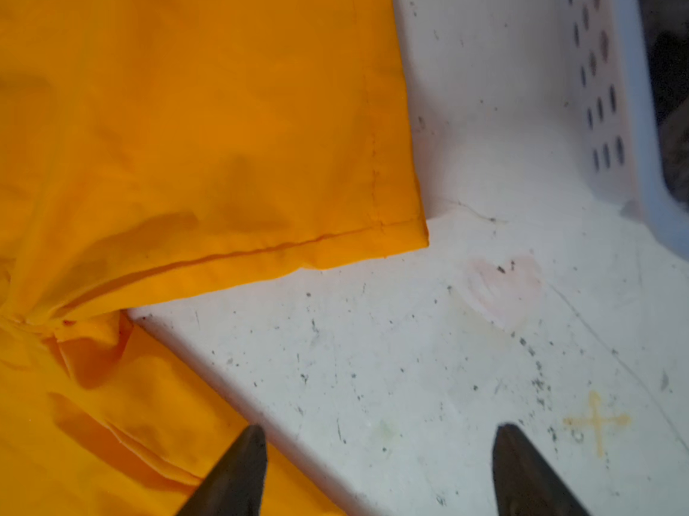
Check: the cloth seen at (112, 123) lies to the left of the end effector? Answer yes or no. yes
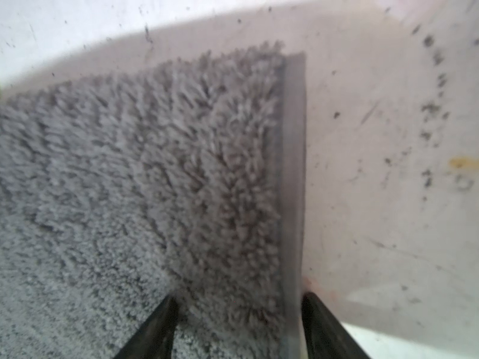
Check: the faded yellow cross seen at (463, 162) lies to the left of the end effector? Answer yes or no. no
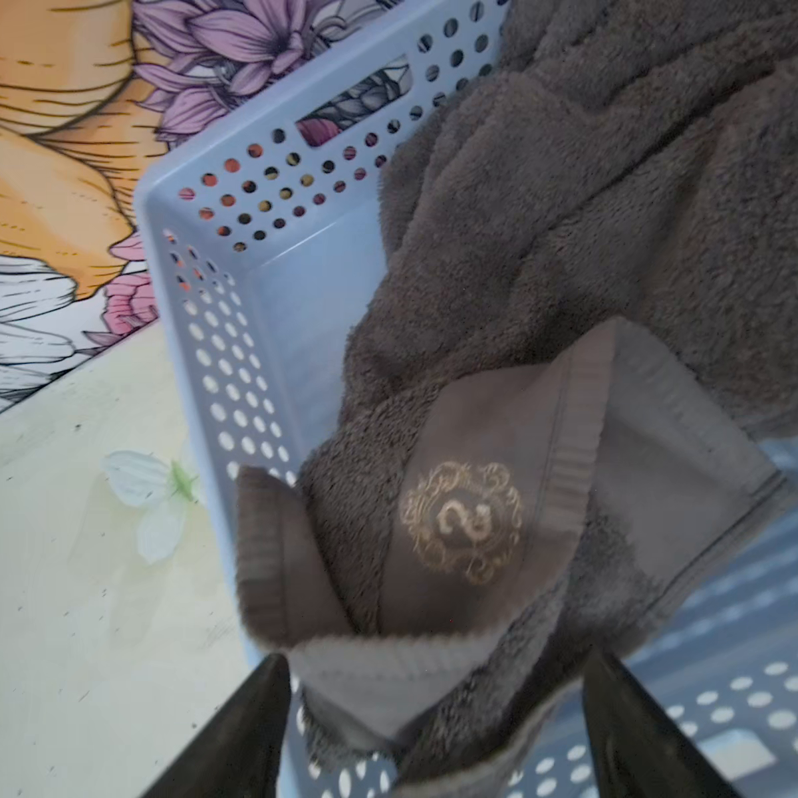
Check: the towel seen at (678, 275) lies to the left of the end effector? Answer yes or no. no
